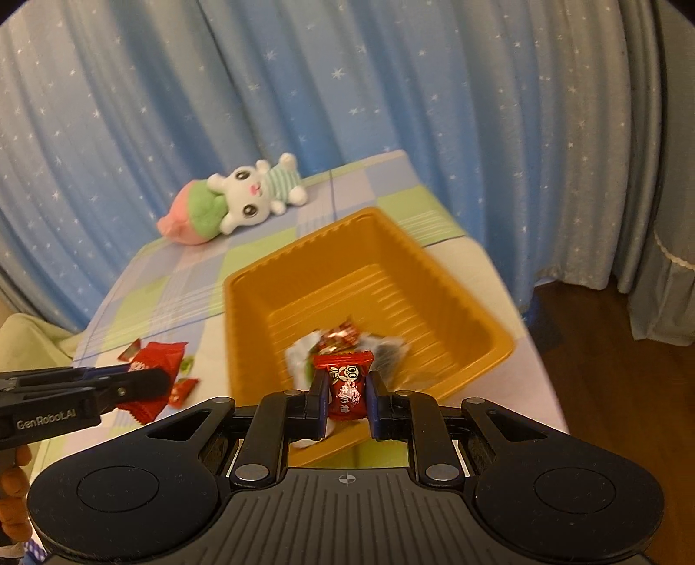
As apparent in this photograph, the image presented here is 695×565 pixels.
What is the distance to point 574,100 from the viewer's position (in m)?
0.662

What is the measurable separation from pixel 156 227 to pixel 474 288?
36.00 inches

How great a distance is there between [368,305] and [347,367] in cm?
23.2

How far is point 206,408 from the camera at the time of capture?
0.084 meters

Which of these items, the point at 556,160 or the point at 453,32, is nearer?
the point at 453,32

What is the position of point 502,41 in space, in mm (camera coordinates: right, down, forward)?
(359, -593, 503)

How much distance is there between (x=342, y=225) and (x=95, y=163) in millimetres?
853

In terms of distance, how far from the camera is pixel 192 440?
6.4 centimetres

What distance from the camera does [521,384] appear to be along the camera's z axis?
239 mm

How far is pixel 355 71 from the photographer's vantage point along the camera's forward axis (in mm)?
604

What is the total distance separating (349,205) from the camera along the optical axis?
1.818 ft

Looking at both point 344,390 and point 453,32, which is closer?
point 344,390

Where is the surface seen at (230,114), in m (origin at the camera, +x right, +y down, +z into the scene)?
(-0.270, -0.437, 0.642)

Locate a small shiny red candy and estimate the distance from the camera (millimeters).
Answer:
[345, 383], 134 millimeters

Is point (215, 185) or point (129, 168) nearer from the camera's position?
point (215, 185)

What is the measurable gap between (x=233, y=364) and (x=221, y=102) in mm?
643

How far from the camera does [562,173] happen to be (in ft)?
2.789

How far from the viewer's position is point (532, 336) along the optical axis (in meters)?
1.042
